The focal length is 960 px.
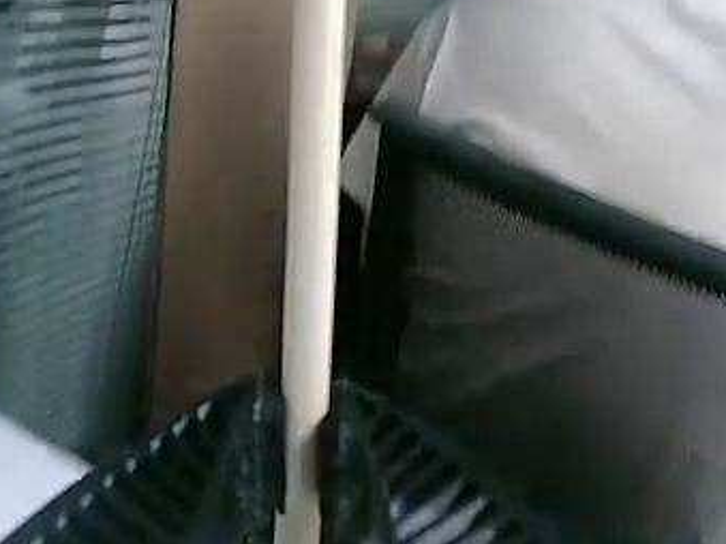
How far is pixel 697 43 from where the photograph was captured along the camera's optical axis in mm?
708

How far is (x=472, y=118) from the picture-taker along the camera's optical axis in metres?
0.742

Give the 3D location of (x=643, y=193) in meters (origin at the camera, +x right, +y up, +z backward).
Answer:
(0.204, 0.057, -0.706)

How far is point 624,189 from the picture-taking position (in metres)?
0.707

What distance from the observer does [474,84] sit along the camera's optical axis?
747 millimetres

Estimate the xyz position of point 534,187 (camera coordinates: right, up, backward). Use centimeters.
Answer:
(11.9, 5.9, -67.2)

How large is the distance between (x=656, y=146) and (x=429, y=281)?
203mm

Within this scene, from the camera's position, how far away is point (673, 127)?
705 millimetres

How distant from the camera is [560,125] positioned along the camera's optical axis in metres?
0.717

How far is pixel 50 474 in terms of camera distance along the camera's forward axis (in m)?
0.544

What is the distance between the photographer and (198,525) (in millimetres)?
102

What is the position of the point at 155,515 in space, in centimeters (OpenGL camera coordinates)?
(-2.2, -2.5, -10.2)

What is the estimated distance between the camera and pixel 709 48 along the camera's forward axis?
706 millimetres
